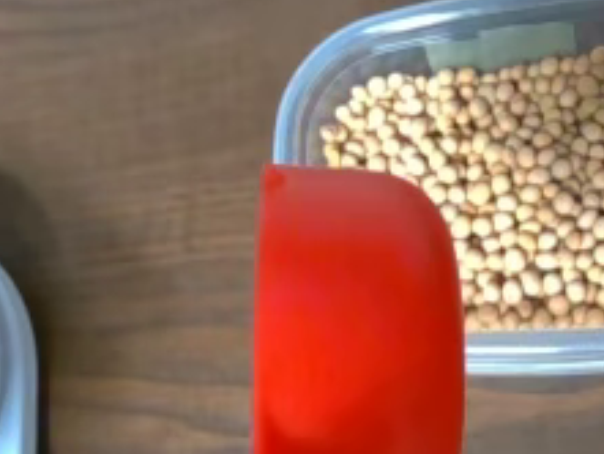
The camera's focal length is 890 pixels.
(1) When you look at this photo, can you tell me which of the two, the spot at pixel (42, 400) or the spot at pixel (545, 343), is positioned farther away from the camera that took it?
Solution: Depth comparison of the spot at pixel (42, 400) and the spot at pixel (545, 343): the farther is the spot at pixel (42, 400).
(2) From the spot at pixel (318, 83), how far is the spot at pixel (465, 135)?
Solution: The distance separating the spot at pixel (318, 83) and the spot at pixel (465, 135) is roughly 53 millimeters.
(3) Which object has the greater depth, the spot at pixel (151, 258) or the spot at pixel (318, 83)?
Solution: Looking at the spot at pixel (151, 258) and the spot at pixel (318, 83), the one further back is the spot at pixel (151, 258).
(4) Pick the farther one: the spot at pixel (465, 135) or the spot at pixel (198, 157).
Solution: For the spot at pixel (465, 135) versus the spot at pixel (198, 157), the deeper object is the spot at pixel (198, 157).
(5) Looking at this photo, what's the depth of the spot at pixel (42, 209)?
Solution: The distance from the camera to the spot at pixel (42, 209) is 415 millimeters.
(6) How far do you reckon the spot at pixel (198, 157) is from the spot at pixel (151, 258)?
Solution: The straight-line distance between the spot at pixel (198, 157) and the spot at pixel (151, 258) is 49 millimeters.
